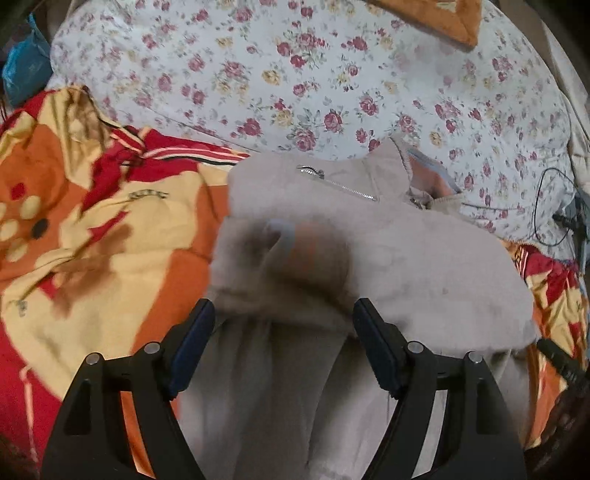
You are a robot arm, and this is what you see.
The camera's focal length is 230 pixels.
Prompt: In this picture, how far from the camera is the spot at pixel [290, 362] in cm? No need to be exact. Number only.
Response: 13

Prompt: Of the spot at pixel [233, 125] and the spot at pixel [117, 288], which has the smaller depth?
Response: spot at pixel [117, 288]

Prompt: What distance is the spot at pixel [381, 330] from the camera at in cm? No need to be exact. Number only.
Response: 8

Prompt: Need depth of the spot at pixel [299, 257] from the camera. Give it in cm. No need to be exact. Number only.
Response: 15

